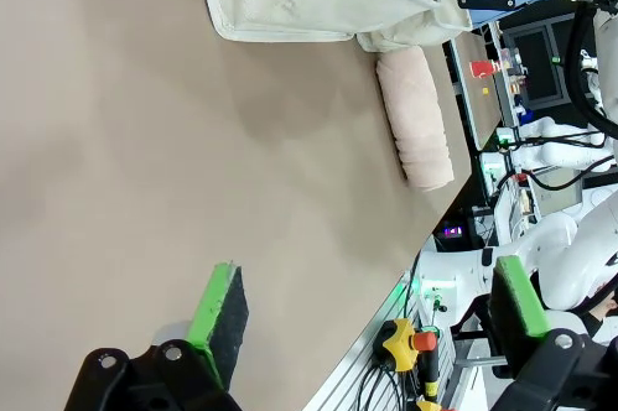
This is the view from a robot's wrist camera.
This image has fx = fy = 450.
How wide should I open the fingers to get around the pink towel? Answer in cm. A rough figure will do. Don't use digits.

eight centimetres

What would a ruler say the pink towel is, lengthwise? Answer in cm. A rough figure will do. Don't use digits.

twenty-one centimetres

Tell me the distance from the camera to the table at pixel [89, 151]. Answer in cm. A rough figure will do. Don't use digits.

twenty-two centimetres

